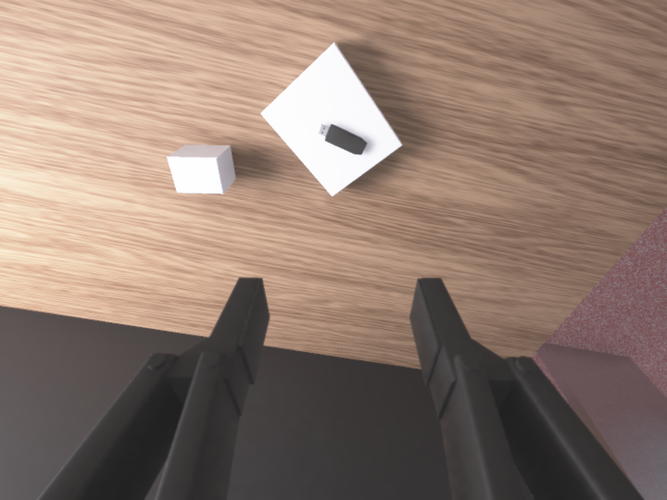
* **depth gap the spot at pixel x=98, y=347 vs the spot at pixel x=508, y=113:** 12.5 cm.
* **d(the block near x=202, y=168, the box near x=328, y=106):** 11.4 cm.
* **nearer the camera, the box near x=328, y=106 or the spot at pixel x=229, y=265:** The box near x=328, y=106.
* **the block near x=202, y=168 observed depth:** 25.3 cm.
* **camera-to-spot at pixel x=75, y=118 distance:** 26.9 cm.
